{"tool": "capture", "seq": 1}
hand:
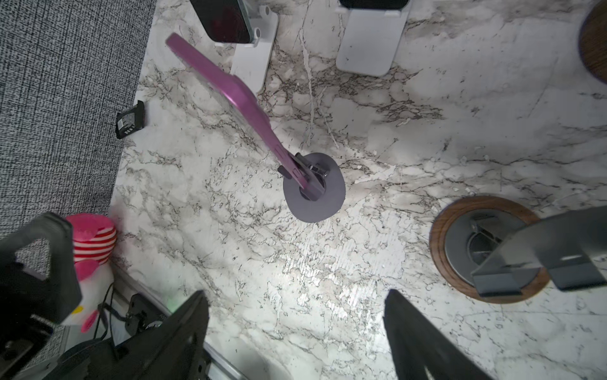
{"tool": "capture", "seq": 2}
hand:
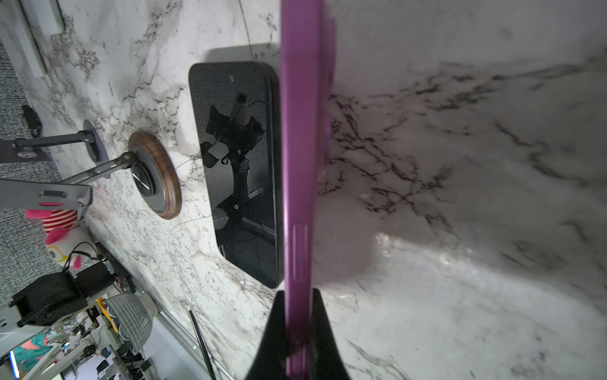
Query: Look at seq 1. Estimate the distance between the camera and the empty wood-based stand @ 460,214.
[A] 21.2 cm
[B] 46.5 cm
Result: [A] 21.2 cm
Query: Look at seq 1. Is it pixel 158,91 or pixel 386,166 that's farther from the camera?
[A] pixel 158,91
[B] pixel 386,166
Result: [A] pixel 158,91
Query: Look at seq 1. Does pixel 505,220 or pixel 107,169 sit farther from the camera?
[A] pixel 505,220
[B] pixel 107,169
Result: [B] pixel 107,169
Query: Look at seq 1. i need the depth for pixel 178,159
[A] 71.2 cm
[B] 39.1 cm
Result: [B] 39.1 cm
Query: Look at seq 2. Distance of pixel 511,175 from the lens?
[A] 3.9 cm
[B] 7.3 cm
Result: [B] 7.3 cm
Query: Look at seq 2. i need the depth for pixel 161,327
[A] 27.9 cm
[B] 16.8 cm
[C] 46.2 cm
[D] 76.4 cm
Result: [C] 46.2 cm
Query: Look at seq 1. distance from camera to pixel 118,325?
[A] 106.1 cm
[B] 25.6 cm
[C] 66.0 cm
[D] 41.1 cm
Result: [D] 41.1 cm
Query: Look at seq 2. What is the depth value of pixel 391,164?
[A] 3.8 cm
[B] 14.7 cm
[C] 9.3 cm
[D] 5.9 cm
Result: [C] 9.3 cm
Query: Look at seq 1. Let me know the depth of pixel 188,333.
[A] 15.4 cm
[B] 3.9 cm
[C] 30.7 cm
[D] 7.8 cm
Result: [D] 7.8 cm
